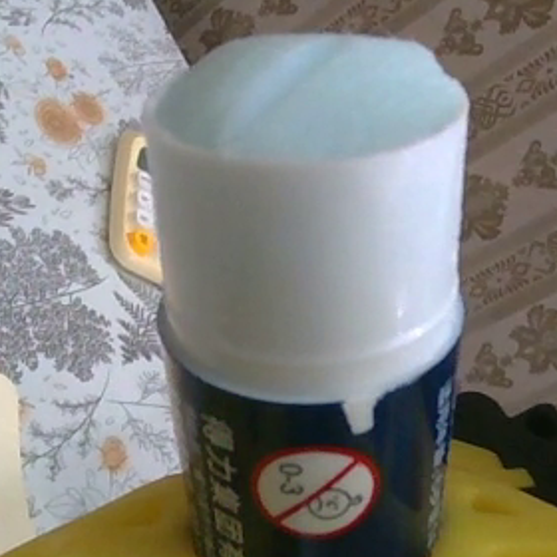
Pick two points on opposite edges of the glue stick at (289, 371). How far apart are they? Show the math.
Physical size: about 2.2 cm
Opposite edges: (170, 371), (454, 371)
Size in the image = 454 - 170 = 284 px
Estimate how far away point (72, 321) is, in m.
0.496
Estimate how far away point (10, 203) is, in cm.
50.4
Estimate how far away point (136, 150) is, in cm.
59.8
